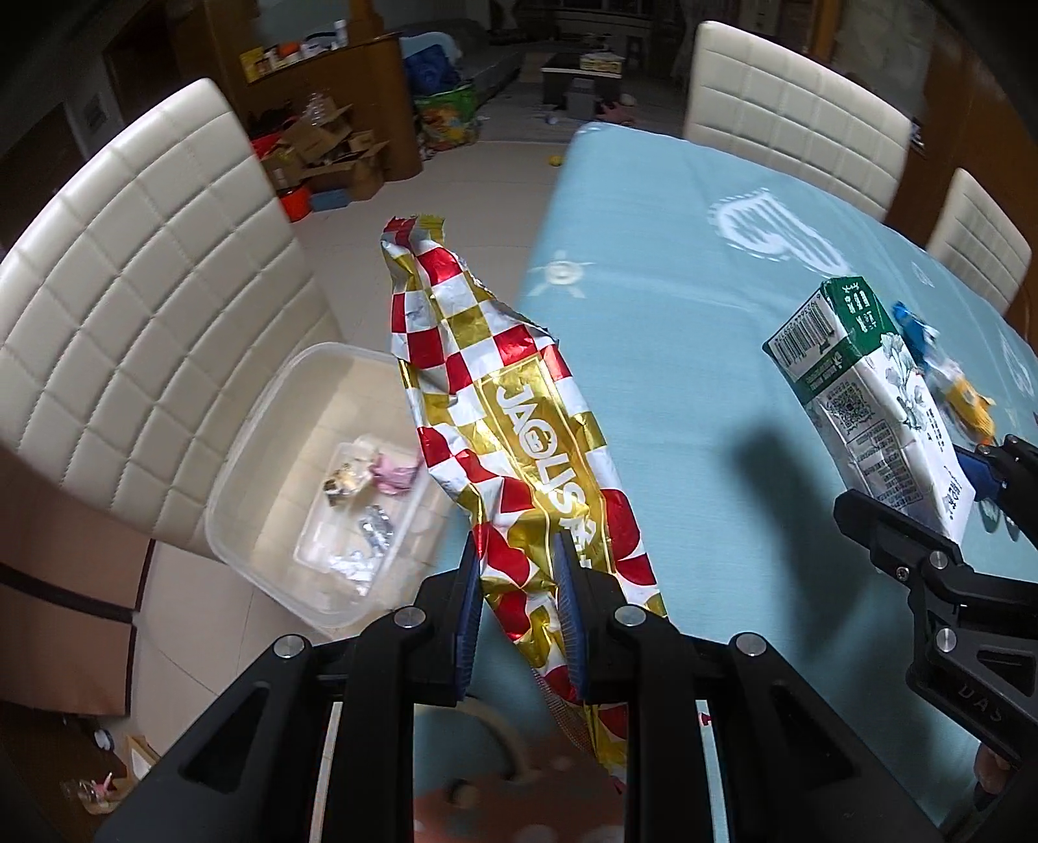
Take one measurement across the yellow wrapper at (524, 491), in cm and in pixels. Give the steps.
True size ≈ 4.8 cm
Opposite edges: (470, 516), (609, 455)
Size in the image = sqrt((609 - 470)^2 + (516 - 455)^2) = 152 px
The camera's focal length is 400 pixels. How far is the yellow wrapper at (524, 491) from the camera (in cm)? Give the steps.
Distance from the camera = focal length * true size / size in the image = 400 * 4.8 / 152 = 12.6 cm
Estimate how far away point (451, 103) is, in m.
1.674
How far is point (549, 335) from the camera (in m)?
0.131
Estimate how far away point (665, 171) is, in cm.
32.4
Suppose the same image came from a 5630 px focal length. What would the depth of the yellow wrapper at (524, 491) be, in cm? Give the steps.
Distance from the camera = focal length * true size / size in the image = 5630 * 4.8 / 152 = 177.8 cm
